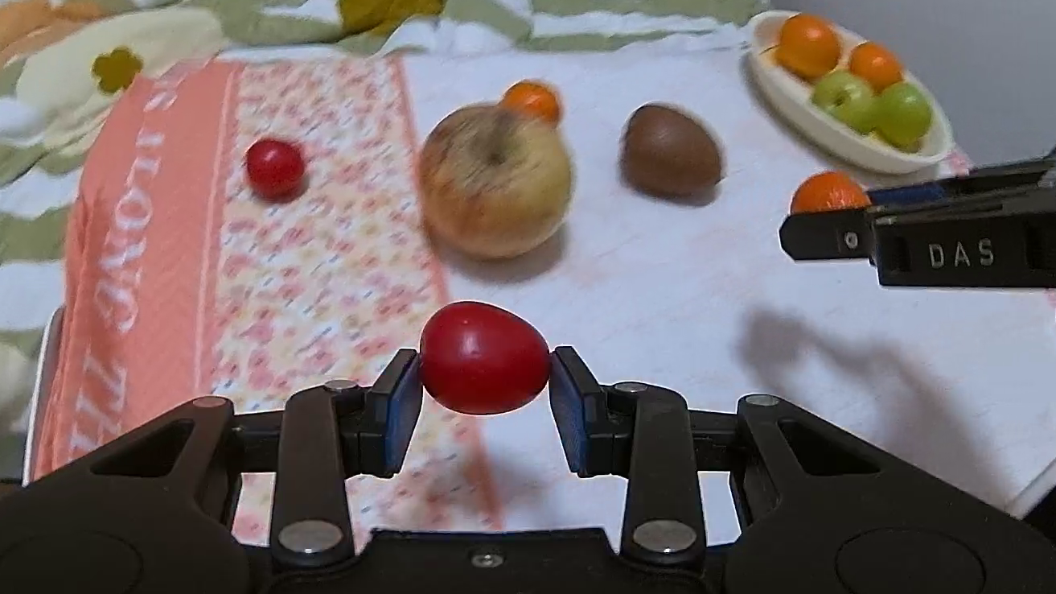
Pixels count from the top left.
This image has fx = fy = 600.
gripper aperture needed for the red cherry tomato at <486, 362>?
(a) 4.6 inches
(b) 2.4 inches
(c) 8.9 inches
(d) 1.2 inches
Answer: (d) 1.2 inches
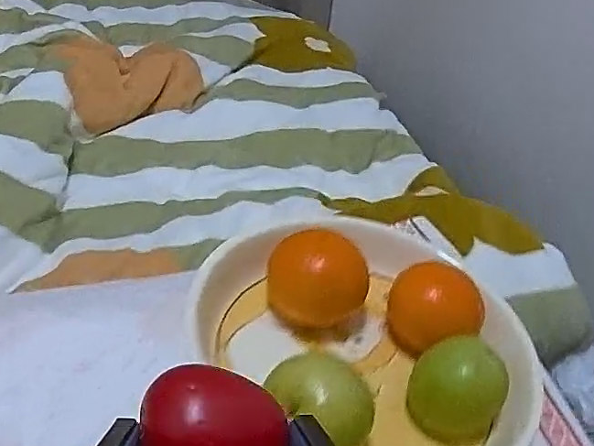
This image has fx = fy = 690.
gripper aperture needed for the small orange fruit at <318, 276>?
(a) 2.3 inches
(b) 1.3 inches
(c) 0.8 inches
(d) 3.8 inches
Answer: (a) 2.3 inches
